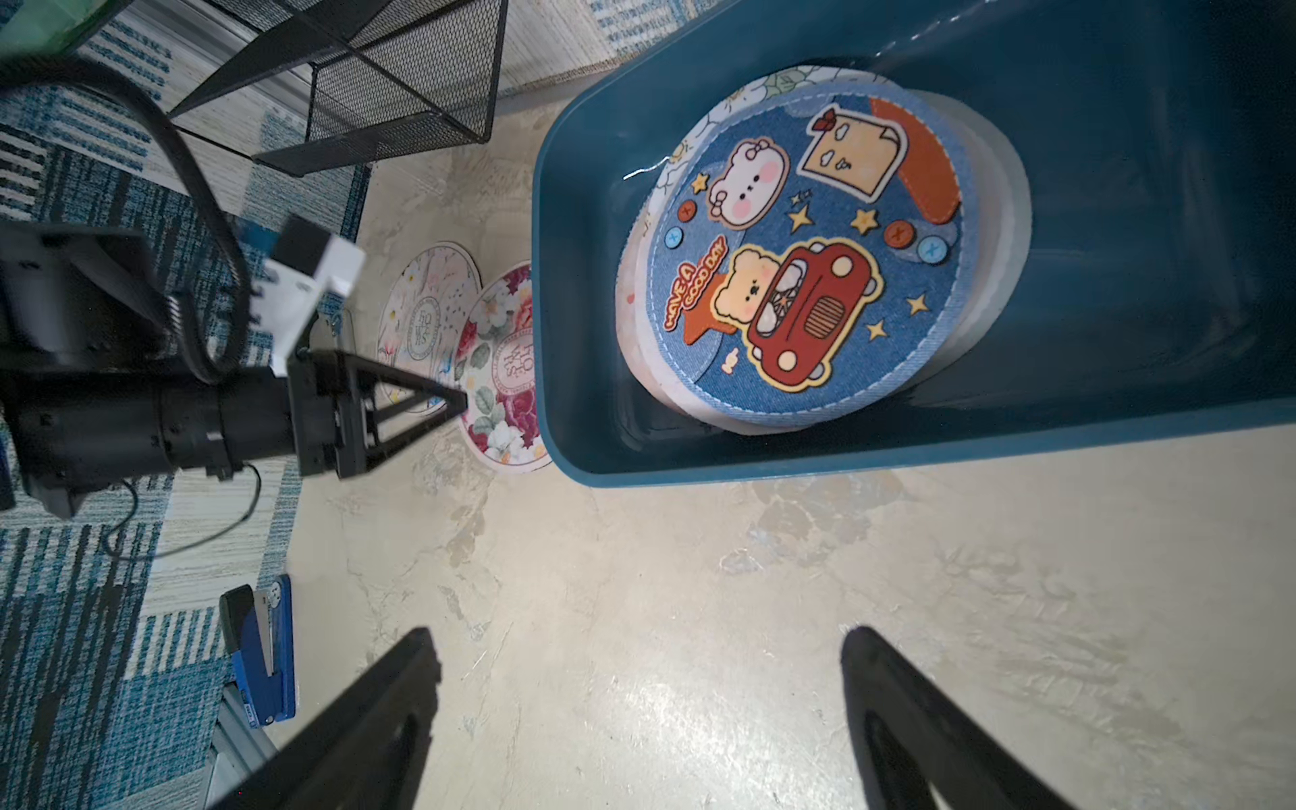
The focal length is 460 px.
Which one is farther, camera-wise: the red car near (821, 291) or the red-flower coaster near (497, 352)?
red-flower coaster
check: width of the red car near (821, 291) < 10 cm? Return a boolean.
True
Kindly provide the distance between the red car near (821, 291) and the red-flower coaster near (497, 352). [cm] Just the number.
30
